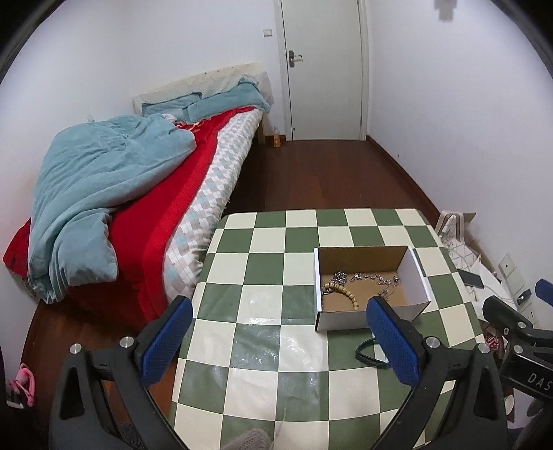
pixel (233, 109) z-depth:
1.52 m
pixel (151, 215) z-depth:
0.49 m
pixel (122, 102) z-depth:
1.68 m
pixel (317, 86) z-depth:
1.74 m
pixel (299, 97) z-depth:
1.84 m
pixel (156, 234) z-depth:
0.43 m
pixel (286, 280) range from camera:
0.38 m
